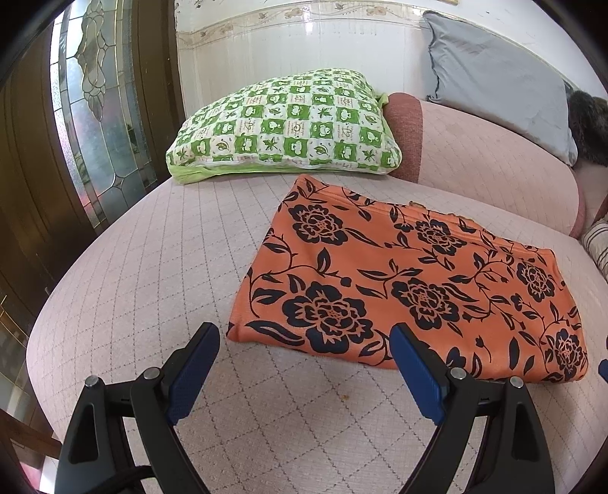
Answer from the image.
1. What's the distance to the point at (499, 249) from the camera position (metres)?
About 0.262 metres
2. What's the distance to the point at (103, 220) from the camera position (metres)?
About 0.610 metres
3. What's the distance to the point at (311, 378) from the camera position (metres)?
About 0.177 metres
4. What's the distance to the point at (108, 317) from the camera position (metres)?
About 0.211 metres
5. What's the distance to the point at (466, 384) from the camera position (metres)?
About 0.060 metres
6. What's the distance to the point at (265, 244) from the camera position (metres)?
About 0.254 metres
